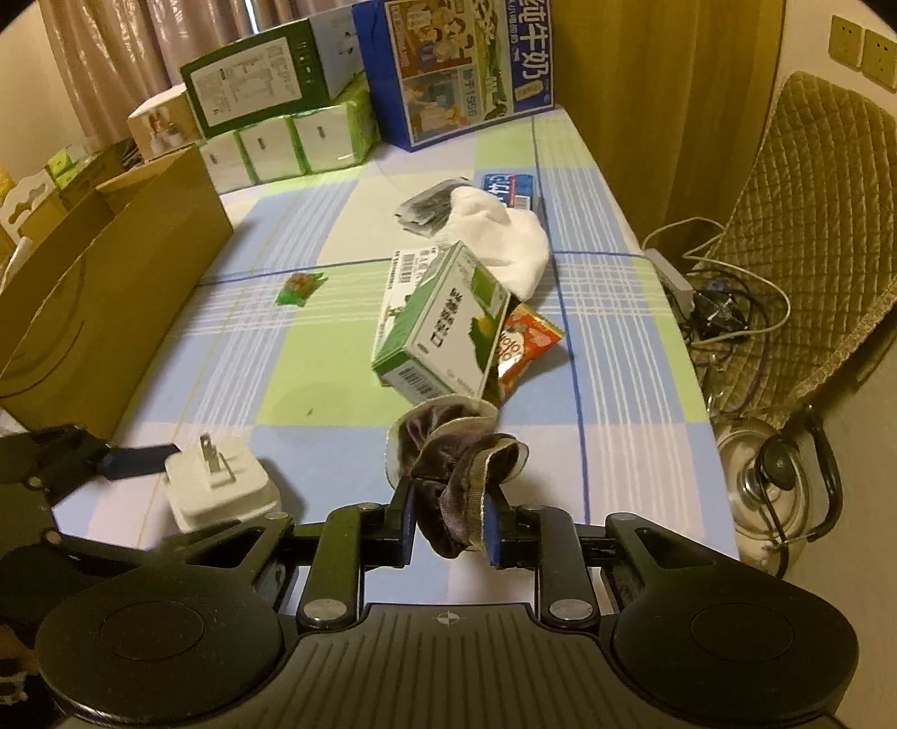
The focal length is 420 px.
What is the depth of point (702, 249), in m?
0.792
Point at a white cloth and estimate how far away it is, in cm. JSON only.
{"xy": [509, 239], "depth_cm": 31.3}
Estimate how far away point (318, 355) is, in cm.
31.3
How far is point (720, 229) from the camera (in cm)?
76.8
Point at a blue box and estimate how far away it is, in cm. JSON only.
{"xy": [449, 67], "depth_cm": 43.7}
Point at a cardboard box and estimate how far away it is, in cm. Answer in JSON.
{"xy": [437, 350], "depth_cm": 22.2}
